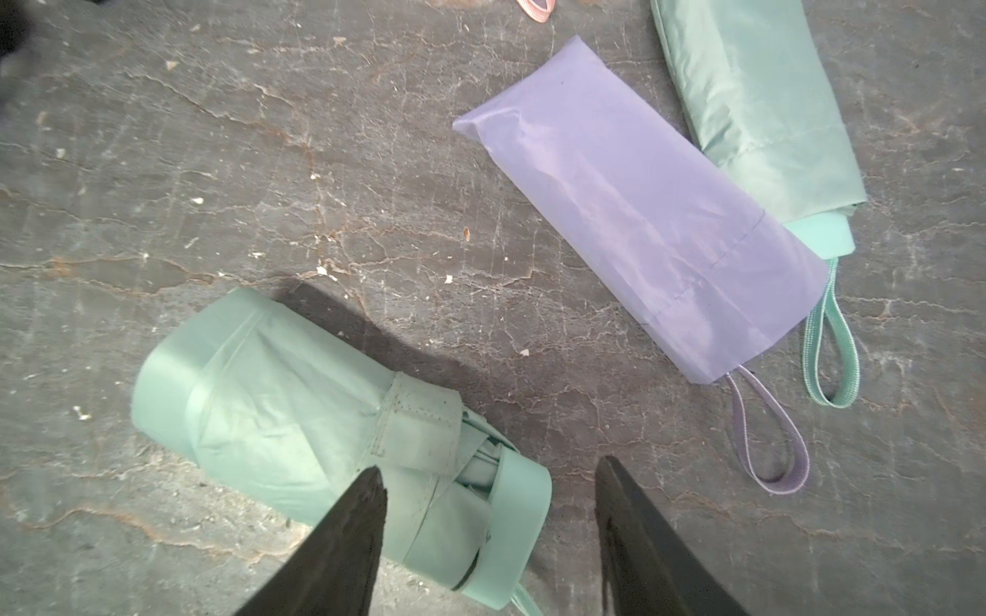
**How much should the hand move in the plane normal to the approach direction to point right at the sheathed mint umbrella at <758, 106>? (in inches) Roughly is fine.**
Right 5 inches; up 4 inches.

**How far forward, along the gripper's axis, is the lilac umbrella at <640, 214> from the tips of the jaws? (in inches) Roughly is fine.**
4 inches.

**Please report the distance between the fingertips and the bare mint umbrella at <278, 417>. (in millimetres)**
80 millimetres.

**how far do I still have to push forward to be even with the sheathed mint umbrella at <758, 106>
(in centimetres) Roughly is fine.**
14 centimetres.

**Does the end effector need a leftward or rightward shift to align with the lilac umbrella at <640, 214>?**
Right.

